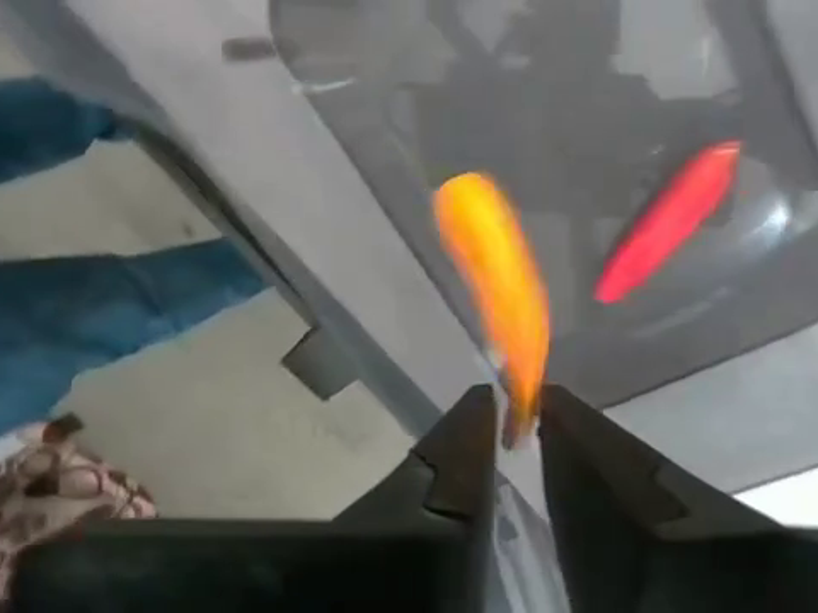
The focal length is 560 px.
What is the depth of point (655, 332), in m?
0.189
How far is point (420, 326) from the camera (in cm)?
20.4
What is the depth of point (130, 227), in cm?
107.7
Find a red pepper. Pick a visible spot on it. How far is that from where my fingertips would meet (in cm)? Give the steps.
Where the fingertips would meet: at (525, 404), depth ≈ 10.9 cm
Red pepper: at (668, 222), depth ≈ 17.0 cm
Ahead = object depth - fingertip depth = 17.0 - 10.9 = 6.1 cm
Right of the fingertips ≈ 5.0 cm
Down from the fingertips ≈ -4.6 cm
Total distance = √(ahead² + right² + down²) = √(6.1² + 5.0² + (-4.6)²) = 9.1 cm
